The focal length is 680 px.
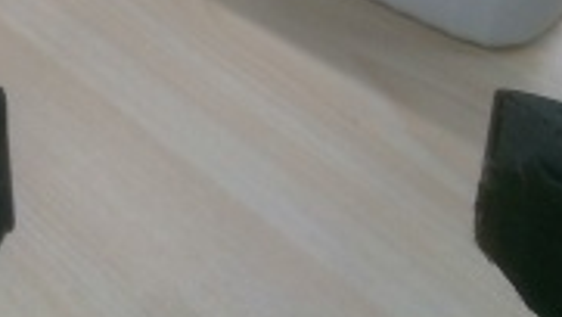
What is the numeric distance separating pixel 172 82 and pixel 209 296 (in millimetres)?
78

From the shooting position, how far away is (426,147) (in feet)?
0.707

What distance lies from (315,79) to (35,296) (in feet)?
0.368

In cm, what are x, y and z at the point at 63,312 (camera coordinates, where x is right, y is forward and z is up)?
(-5.9, 18.2, -4.2)

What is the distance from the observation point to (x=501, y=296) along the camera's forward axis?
18.9cm

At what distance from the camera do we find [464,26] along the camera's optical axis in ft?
0.756

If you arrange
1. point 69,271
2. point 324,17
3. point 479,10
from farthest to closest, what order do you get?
point 324,17 > point 479,10 > point 69,271

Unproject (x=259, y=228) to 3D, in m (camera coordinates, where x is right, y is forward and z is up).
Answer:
(-0.007, 0.199, -0.020)

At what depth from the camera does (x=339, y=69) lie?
23.3cm

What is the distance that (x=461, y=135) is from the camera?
0.716 feet

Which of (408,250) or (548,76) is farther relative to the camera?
(548,76)

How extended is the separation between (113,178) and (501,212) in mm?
134

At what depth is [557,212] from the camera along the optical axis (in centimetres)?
8.9

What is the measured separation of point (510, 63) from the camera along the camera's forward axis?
23.5 centimetres

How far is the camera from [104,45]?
0.782 feet

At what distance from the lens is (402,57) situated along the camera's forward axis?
0.236 metres

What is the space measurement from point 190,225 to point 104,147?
4.1cm

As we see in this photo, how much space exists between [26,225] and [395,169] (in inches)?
4.40

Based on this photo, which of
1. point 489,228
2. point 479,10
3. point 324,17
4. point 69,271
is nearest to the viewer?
point 489,228

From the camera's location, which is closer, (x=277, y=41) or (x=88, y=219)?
(x=88, y=219)

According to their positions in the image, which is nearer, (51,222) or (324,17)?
(51,222)

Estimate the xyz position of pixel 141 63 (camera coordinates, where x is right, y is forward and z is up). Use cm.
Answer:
(-5.0, 23.3, 3.3)

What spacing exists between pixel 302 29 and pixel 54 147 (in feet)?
0.318
